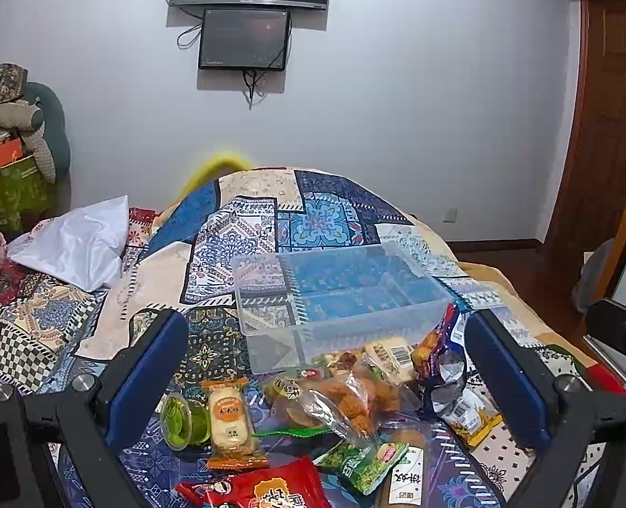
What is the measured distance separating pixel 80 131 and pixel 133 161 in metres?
0.35

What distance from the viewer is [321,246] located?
707 mm

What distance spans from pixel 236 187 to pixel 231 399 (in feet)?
1.87

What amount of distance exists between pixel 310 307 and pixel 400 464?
0.28m

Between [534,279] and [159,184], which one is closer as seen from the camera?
[159,184]

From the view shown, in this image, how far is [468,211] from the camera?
187.2 cm

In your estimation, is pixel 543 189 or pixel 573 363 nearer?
pixel 573 363

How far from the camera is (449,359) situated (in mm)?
286

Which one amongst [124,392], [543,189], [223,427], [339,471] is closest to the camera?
[124,392]

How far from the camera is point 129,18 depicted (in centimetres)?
110.8

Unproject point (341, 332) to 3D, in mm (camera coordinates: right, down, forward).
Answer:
(31, 87, 362)

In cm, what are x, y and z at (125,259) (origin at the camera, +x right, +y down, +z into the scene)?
(-54.9, 3.1, 87.4)

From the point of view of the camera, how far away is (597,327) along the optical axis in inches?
4.05

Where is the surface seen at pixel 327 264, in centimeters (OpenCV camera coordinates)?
(2.6, 1.8, 59.7)

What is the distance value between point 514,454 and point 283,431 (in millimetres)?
234

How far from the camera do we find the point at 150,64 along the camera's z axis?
1.24 metres

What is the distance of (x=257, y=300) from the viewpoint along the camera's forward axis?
487 mm

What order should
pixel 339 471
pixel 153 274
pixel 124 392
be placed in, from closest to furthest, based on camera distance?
pixel 124 392 < pixel 339 471 < pixel 153 274

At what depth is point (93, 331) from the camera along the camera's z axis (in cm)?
44.1

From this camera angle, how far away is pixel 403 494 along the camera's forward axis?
7.92 inches

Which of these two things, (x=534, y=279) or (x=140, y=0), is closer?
(x=140, y=0)

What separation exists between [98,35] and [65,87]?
317 millimetres

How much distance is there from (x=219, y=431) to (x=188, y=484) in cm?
6.2
